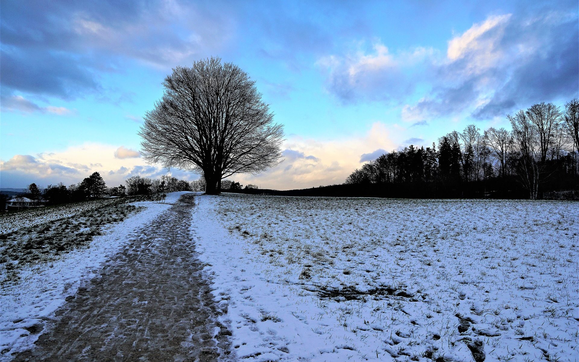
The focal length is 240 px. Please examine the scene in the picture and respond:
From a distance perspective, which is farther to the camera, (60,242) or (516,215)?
(516,215)

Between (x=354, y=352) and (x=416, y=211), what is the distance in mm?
15028

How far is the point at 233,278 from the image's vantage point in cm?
665

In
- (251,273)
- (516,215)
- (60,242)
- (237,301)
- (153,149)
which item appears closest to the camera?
(237,301)

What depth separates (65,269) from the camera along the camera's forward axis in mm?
6473

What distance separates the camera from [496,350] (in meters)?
3.81

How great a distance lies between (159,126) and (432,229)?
83.9ft

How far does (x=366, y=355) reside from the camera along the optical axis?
3.65 metres

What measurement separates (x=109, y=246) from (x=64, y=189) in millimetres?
81334

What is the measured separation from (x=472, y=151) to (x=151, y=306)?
55150 mm

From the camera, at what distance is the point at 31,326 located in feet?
13.2

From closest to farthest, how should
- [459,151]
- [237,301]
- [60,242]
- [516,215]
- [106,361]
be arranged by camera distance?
[106,361] → [237,301] → [60,242] → [516,215] → [459,151]

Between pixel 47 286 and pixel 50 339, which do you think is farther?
pixel 47 286

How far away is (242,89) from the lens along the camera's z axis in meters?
26.4

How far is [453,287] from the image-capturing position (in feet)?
20.2

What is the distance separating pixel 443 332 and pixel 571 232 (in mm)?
10691

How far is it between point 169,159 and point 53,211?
10.3 metres

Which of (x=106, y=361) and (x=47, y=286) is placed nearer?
(x=106, y=361)

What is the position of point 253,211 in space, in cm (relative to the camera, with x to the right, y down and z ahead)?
(-263, 222, 1767)

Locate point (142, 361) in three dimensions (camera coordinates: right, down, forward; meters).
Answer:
(-2.02, 2.47, 3.34)

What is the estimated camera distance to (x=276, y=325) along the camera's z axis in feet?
14.6

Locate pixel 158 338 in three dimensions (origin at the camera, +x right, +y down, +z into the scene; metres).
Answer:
(-2.08, 2.50, 3.87)

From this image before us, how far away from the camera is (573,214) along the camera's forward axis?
13000 mm
